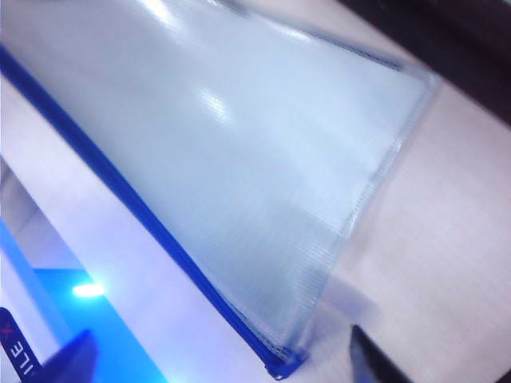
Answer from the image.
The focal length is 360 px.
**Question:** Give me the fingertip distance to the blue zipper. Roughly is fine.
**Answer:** Approx. 21 cm

